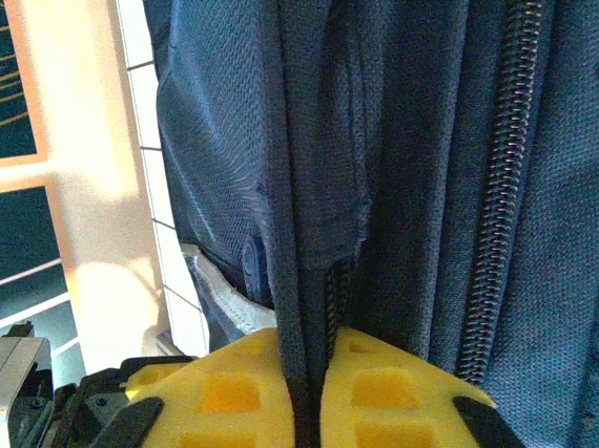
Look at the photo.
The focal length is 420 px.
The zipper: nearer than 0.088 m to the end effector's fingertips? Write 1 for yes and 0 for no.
1
